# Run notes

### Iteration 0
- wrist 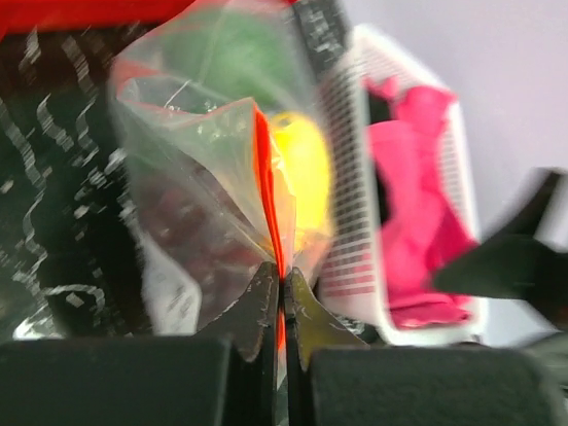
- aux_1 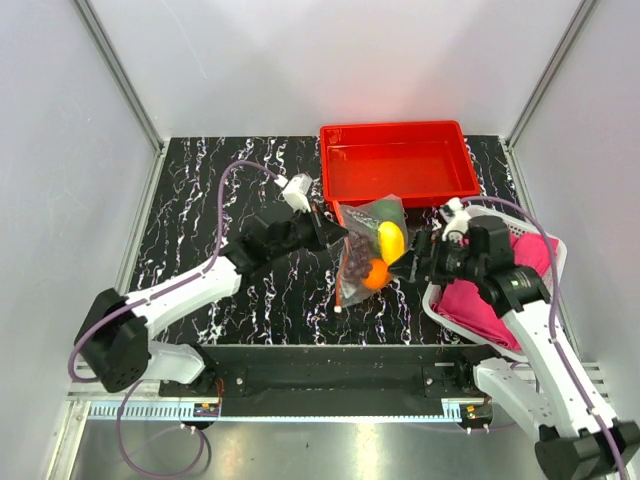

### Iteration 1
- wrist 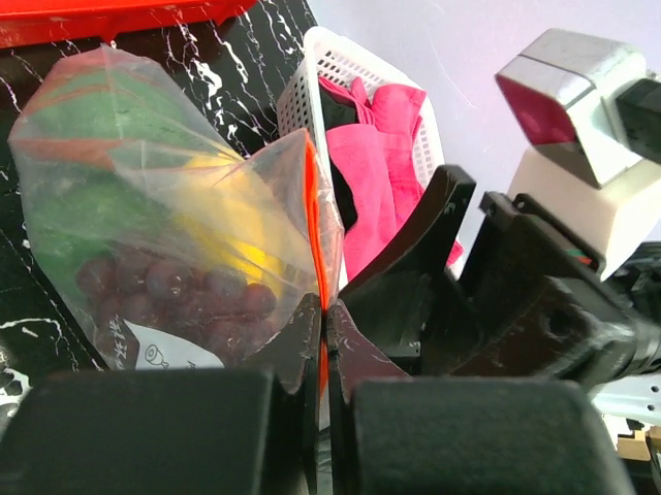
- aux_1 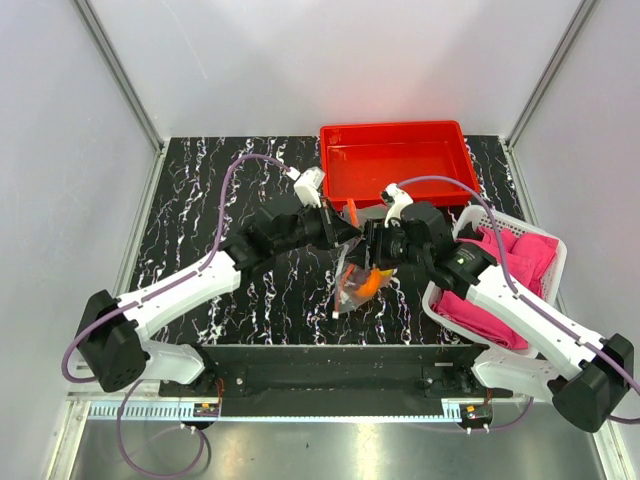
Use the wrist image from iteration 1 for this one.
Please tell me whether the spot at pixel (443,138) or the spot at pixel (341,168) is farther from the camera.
The spot at pixel (443,138).
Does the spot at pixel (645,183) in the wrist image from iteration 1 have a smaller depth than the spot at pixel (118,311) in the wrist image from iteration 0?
Yes.
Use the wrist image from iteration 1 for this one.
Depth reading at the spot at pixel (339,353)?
92 mm.
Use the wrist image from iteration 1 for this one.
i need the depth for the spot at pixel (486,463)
30 mm.
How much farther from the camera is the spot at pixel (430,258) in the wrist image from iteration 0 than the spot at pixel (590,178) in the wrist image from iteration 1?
415 mm.
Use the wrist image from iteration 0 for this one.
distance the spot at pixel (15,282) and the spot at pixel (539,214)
356 mm.
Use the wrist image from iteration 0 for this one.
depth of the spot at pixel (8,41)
290 mm.
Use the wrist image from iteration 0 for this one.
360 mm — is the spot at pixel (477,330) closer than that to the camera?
No.
